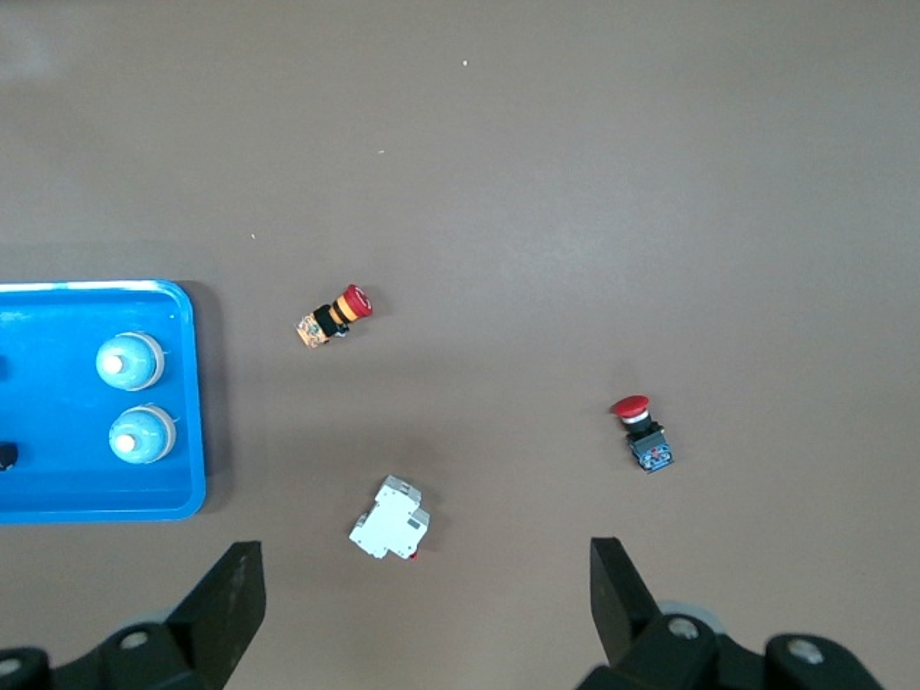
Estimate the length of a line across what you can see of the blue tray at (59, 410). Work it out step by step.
Physical size: about 26.3 cm
Opposite edges: (96, 283), (103, 521)
Size in pixels = sqrt((103 - 96)^2 + (521 - 283)^2) = 238 px
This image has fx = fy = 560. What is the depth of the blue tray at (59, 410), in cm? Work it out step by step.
Depth = focal length * physical size / size in pixels = 560 * 26.3 / 238 = 61.9 cm
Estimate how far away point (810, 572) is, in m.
0.629
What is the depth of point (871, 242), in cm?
59.3
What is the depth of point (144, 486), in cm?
63.4
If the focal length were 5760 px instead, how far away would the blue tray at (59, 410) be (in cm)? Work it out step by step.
Depth = focal length * physical size / size in pixels = 5760 * 26.3 / 238 = 636.5 cm
